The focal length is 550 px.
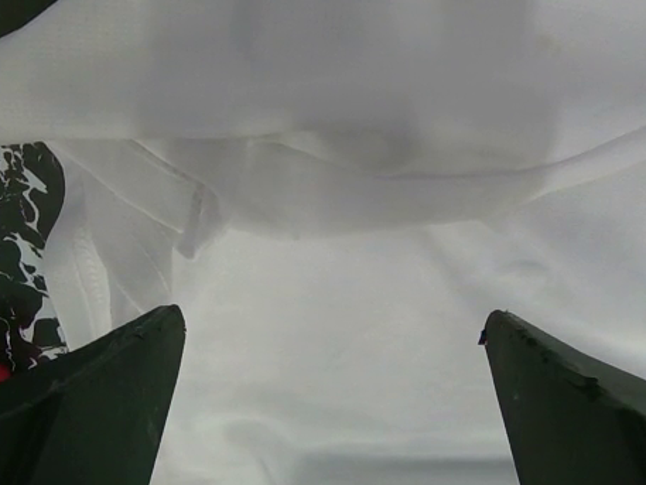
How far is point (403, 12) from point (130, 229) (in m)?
0.115

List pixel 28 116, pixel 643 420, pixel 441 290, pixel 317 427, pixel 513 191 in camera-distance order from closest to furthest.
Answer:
pixel 643 420
pixel 28 116
pixel 513 191
pixel 441 290
pixel 317 427

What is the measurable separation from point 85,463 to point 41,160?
0.122 meters

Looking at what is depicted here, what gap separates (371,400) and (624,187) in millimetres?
138

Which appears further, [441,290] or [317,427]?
[317,427]

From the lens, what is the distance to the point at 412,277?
20.3 centimetres

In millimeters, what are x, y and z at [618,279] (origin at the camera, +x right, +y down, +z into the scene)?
(108, 13, 197)

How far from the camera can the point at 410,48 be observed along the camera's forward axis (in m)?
0.154

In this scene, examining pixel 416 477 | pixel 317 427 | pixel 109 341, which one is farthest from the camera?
pixel 416 477

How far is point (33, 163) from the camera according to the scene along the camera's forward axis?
0.185 meters

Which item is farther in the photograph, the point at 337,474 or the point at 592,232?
the point at 337,474

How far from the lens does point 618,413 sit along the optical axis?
7.8 centimetres

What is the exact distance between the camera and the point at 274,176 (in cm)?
18.1

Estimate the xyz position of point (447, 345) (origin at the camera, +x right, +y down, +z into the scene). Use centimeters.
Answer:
(5.1, 4.2, 22.3)

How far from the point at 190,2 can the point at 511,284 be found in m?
0.143

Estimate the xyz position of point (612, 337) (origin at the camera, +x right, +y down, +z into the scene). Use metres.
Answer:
(0.116, 0.038, 0.214)

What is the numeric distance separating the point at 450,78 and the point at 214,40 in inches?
2.67

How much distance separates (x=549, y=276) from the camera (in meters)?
0.198

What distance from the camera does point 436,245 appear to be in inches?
7.61

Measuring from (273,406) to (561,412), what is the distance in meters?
0.176

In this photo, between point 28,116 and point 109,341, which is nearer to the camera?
point 109,341

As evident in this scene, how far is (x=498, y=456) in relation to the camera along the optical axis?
267 mm

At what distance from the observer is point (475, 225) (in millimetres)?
187
